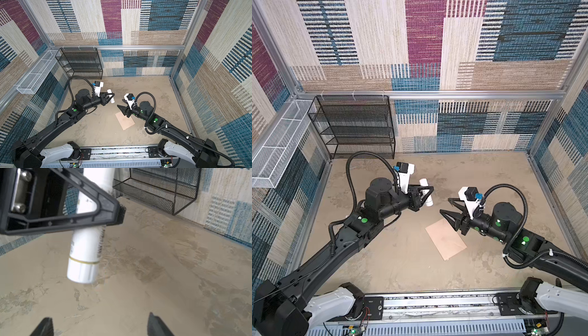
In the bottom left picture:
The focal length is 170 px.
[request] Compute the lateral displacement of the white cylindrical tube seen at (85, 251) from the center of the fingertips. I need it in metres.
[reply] For the white cylindrical tube seen at (85, 251): 0.010 m to the left.
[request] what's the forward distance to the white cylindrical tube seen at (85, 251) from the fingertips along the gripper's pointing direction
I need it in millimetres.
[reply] About 46 mm along the axis.
